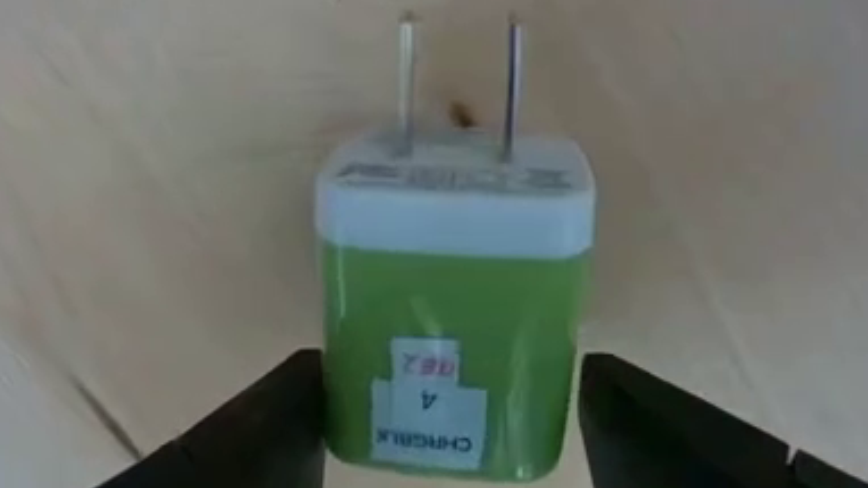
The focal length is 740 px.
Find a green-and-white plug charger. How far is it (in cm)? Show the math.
Location: (453, 212)
Opposite edges: (321, 244), (589, 255)
Size in the image = √((589 - 321)² + (255 - 244)²) = 268 px
Actual size ≈ 3.1 cm
Distance from the camera = focal length × actual size / size in the image = 740 × 3.1 / 268 = 8.6 cm
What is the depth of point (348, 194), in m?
0.084
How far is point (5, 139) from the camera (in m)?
0.120
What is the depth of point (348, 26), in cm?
10.5
